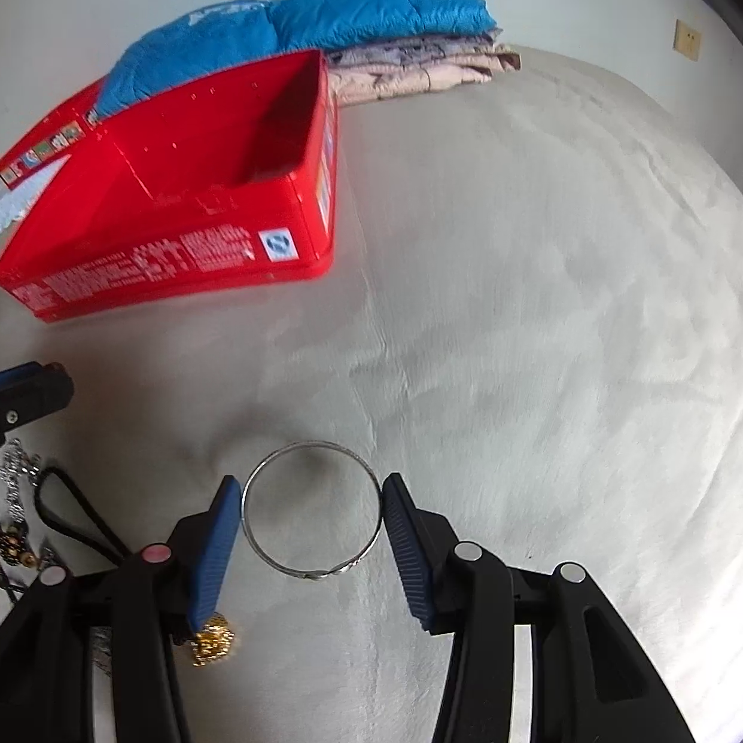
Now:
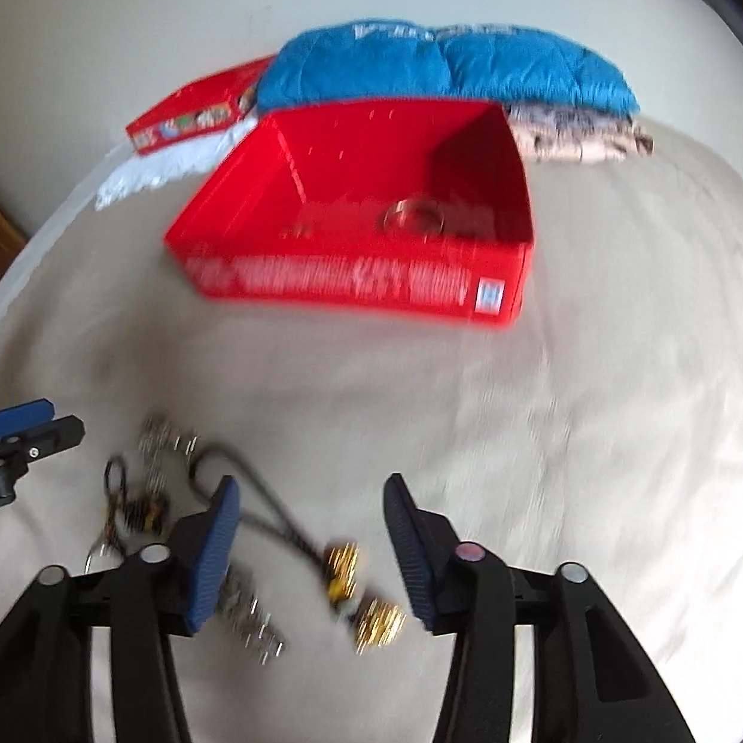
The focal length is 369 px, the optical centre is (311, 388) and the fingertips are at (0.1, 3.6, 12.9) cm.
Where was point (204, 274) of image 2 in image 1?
[31, 300]
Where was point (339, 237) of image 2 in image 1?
[115, 226]
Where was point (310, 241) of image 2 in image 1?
[92, 239]
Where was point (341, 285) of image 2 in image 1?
[134, 273]
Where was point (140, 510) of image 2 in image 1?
[7, 542]
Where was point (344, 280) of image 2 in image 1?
[133, 268]
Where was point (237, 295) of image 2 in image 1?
[64, 311]
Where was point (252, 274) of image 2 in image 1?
[63, 289]
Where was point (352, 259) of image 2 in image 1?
[128, 245]
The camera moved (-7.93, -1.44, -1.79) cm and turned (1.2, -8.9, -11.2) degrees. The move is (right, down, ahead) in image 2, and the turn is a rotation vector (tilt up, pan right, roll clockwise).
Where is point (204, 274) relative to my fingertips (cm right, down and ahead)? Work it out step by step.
Same point in image 1: (31, 300)
Lens distortion: too large to triangulate
Estimated depth ≈ 26.0 cm
Right of the camera ≈ -8.1 cm
Down from the camera ≈ -8.6 cm
Offset = (right, down, depth) - fingertips = (-8.1, -8.6, 26.0) - (0.1, 3.6, 12.9) = (-8.2, -12.2, 13.1) cm
Would closing now pinch that exact spot? no
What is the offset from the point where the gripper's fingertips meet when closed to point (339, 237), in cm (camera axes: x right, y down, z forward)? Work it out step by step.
Same point in image 1: (115, 226)
Lens distortion: too large to triangulate
Estimated depth ≈ 19.1 cm
Right of the camera ≈ 1.6 cm
Down from the camera ≈ -8.4 cm
Offset = (right, down, depth) - fingertips = (1.6, -8.4, 19.1) - (0.1, 3.6, 12.9) = (1.5, -12.0, 6.2) cm
Would closing now pinch that exact spot? no
